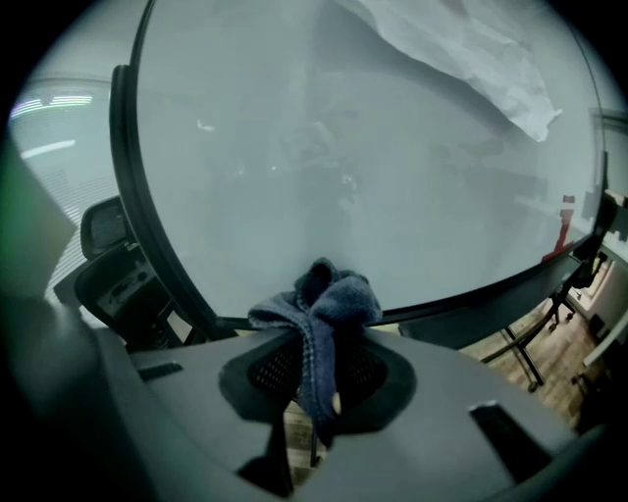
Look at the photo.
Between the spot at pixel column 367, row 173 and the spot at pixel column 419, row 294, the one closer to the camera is the spot at pixel column 367, row 173.
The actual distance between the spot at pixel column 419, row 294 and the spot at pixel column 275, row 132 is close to 0.41 m.
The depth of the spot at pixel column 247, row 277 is 0.30 m.
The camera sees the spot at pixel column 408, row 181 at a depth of 0.20 m.
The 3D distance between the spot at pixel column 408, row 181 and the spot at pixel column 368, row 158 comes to 0.07 m.
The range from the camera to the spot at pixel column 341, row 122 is 0.17 m.
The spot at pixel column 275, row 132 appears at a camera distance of 0.18 m.
